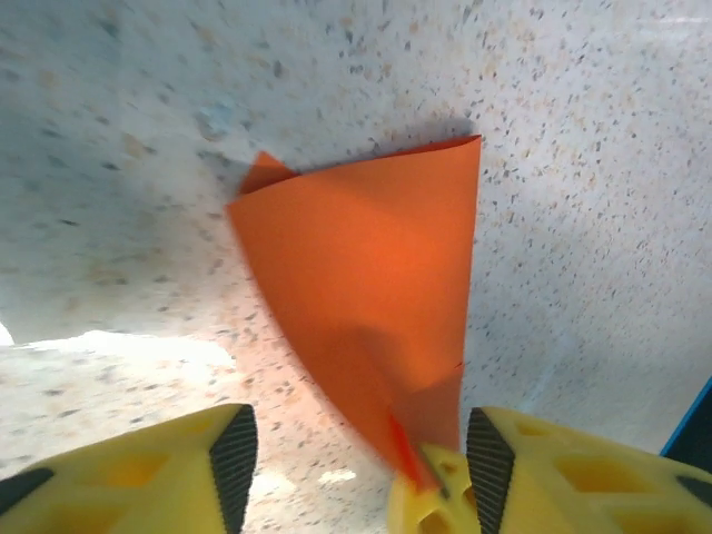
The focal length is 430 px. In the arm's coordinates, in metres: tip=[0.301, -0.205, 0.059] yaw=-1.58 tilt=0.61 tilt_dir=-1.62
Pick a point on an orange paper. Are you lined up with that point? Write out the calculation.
Orange paper: pixel (357, 249)
Where the gripper would land if lowered straight down: (266, 314)
Gap right in the image ≈ 0.031 m
Gap up in the image ≈ 0.014 m
Image right, in the arm's axes = (cos(yaw), sin(yaw)) = (cos(-1.58), sin(-1.58)) = (-0.009, -1.000)
Image up, in the arm's axes = (-sin(yaw), cos(yaw)) = (1.000, -0.009)
Move = gap right * image right + gap up * image up = 0.031 * (-0.009, -1.000) + 0.014 * (1.000, -0.009) = (0.014, -0.031) m
Goal = tip + move = (0.301, -0.205) + (0.014, -0.031) = (0.315, -0.236) m
Distance to move = sqrt(0.014^2 + (-0.031)^2) = 0.034 m
Lined up (within 0.02 m)? 0.034 >= 0.02, so no
